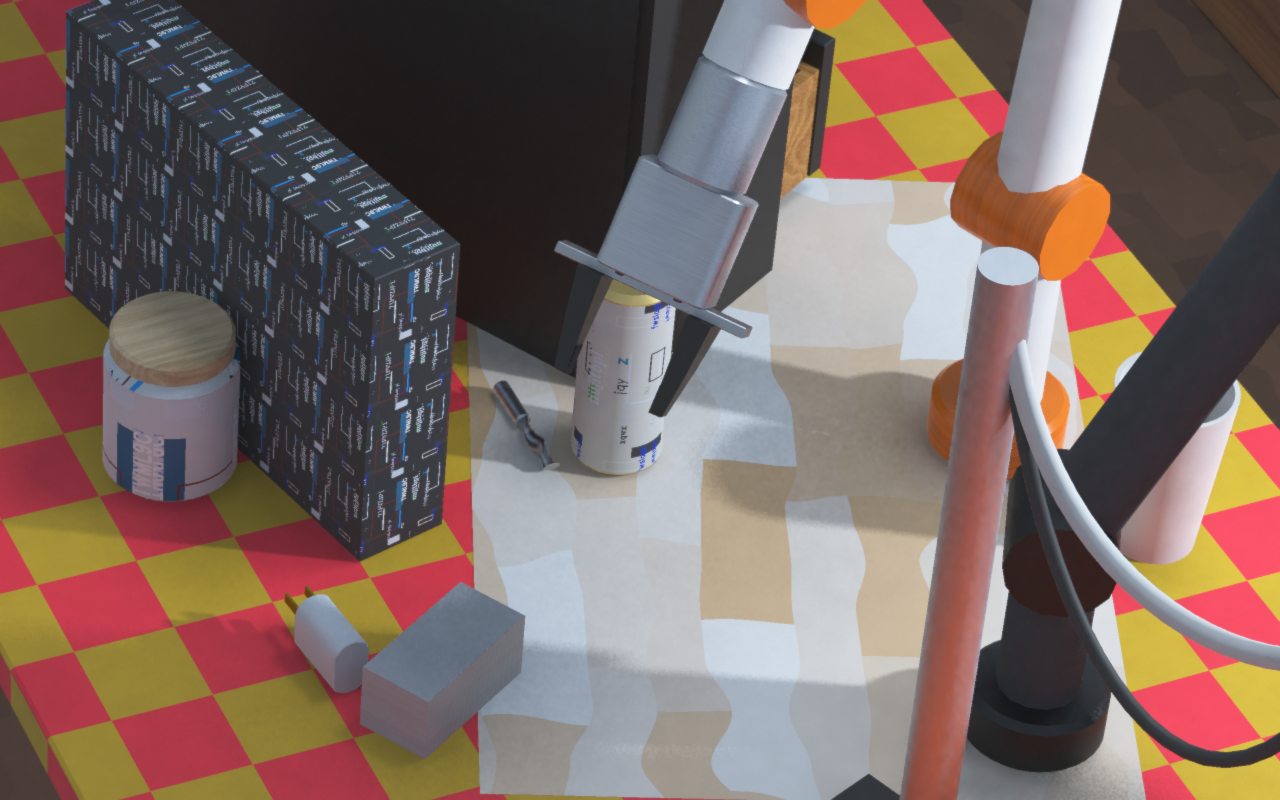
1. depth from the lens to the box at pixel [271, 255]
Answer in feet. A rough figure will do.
10ft
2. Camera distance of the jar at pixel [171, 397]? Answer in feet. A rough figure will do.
10ft
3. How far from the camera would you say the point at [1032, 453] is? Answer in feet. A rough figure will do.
8ft
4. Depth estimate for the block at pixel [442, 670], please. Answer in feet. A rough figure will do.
9ft
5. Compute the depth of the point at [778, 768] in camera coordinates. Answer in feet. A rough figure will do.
9ft
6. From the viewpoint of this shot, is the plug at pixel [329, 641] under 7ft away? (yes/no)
no
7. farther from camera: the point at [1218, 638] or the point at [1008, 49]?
the point at [1008, 49]
